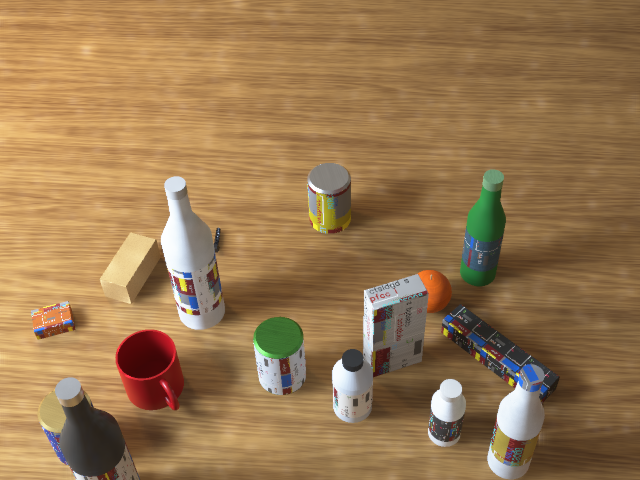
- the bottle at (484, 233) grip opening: 0.2 feet.
